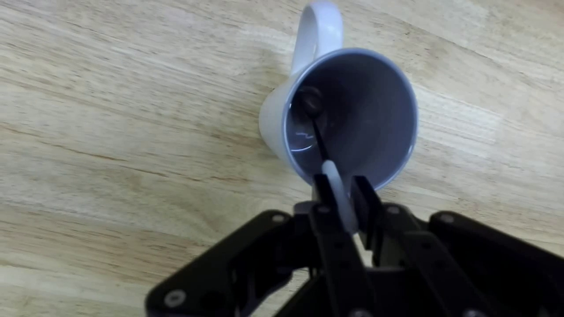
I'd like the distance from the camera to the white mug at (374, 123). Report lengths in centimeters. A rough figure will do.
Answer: I'd estimate 23 centimeters.
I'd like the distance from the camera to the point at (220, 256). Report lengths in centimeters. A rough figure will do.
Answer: I'd estimate 10 centimeters.
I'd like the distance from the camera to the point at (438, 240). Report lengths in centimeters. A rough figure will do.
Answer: I'd estimate 10 centimeters.
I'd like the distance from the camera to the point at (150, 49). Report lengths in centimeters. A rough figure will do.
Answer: I'd estimate 27 centimeters.
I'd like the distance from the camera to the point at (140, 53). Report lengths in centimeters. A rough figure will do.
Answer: I'd estimate 27 centimeters.
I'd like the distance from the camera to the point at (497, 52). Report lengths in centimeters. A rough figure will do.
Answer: I'd estimate 35 centimeters.
